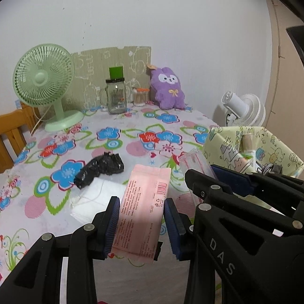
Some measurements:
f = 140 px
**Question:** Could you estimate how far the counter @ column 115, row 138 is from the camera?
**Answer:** That's 387 mm.

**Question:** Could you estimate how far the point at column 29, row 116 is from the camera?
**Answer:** That's 465 mm.

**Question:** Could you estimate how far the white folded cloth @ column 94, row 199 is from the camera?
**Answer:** That's 196 mm.

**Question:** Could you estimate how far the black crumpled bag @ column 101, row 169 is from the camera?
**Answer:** That's 260 mm.

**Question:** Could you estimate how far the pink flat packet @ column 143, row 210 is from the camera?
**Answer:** That's 112 mm.

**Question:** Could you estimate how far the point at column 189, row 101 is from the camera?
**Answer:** That's 771 mm.

